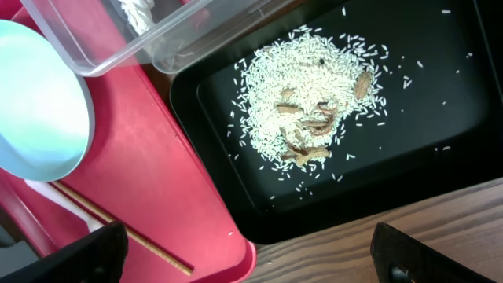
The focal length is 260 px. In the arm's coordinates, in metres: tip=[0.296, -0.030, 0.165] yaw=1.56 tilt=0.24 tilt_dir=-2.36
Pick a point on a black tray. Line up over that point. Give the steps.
Black tray: pixel (398, 174)
Going straight down, the gripper lands at: (278, 132)
Gap right in the picture ≈ 0.118 m
Gap up in the picture ≈ -0.036 m
Picture right, in the arm's axes = (cos(yaw), sin(yaw)) = (cos(1.56), sin(1.56)) = (0.011, 1.000)
Picture up, in the arm's axes = (-sin(yaw), cos(yaw)) = (-1.000, 0.011)
Move = gap right * picture right + gap up * picture up = 0.118 * (0.011, 1.000) + (-0.036) * (-1.000, 0.011) = (0.037, 0.118) m
New position = tip + move = (0.296, -0.030) + (0.037, 0.118) = (0.333, 0.088) m
Length of the move = sqrt(0.037^2 + 0.118^2) = 0.124 m
Lined up before the move (within 0.02 m)? 0.124 >= 0.02, so no
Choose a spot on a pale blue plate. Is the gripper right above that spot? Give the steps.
Pale blue plate: pixel (45, 103)
Going straight down, the gripper lands at: (278, 132)
Gap right in the picture ≈ -0.276 m
Gap up in the picture ≈ 0.022 m
Picture right, in the arm's axes = (cos(yaw), sin(yaw)) = (cos(1.56), sin(1.56)) = (0.011, 1.000)
Picture up, in the arm's axes = (-sin(yaw), cos(yaw)) = (-1.000, 0.011)
Move = gap right * picture right + gap up * picture up = -0.276 * (0.011, 1.000) + 0.022 * (-1.000, 0.011) = (-0.025, -0.276) m
New position = tip + move = (0.296, -0.030) + (-0.025, -0.276) = (0.271, -0.306) m
Length of the move = sqrt((-0.025)^2 + (-0.276)^2) = 0.277 m
Lined up (within 0.02 m)? 0.277 >= 0.02, so no
